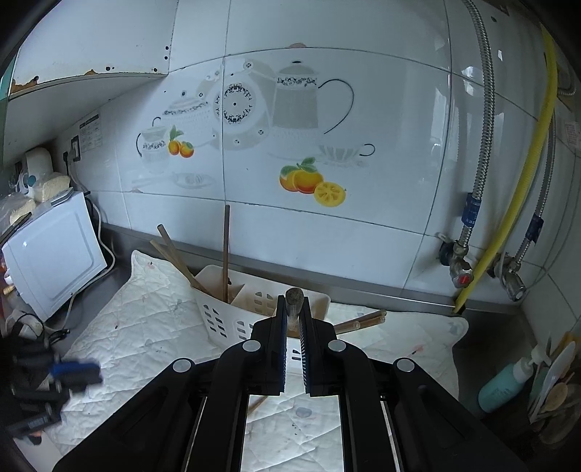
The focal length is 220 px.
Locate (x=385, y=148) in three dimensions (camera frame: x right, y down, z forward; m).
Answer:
(0.128, -0.131, 0.257)

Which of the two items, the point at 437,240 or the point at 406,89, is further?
the point at 437,240

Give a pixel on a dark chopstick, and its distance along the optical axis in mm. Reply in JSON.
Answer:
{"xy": [294, 300], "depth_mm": 116}

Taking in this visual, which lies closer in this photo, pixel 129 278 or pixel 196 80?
pixel 196 80

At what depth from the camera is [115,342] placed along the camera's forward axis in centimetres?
32.2

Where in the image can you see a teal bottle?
(505,381)

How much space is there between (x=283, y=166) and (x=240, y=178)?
0.077 m

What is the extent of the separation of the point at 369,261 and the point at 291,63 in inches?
12.81

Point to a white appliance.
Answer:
[55, 254]

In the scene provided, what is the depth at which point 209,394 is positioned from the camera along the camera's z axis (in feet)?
0.177

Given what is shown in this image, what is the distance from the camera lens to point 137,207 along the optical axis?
0.450 meters

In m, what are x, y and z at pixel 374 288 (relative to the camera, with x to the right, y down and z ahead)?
(0.144, 0.071, 0.358)

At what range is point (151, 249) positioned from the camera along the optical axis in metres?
0.473

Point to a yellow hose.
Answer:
(523,174)

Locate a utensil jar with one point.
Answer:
[556,399]

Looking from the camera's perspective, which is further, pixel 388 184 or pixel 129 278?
pixel 129 278

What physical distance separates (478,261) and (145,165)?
0.667m

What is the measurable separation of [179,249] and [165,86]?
33.8 cm

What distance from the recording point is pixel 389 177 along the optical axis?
27.6 centimetres

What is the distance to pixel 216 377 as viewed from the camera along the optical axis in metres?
0.061

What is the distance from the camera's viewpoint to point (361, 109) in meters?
0.240

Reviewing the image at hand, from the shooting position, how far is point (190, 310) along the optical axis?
0.428 m
